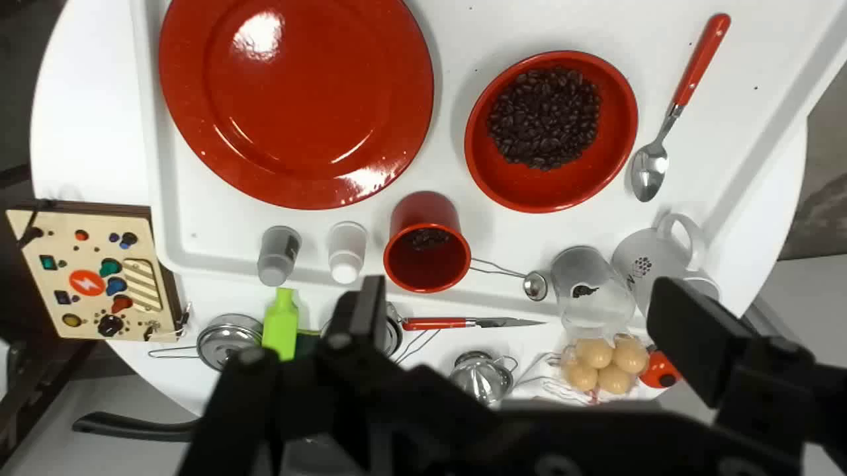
ok so the red-handled spoon and the red-handled knife, which one is further away from the camera in this shot
A: the red-handled knife
B: the red-handled spoon
A
How wide must the gripper open to fit around the knobbed wooden panel?
A: 8 centimeters
B: 15 centimeters
B
Where along the depth axis is the knobbed wooden panel, counting from the camera?
A: 12 centimeters
B: 121 centimeters
C: 56 centimeters
D: 26 centimeters
C
How far off is the red mug at (427, 212) from the red-handled knife at (437, 322)?
A: 13 centimeters
B: 29 centimeters
C: 19 centimeters
D: 9 centimeters
C
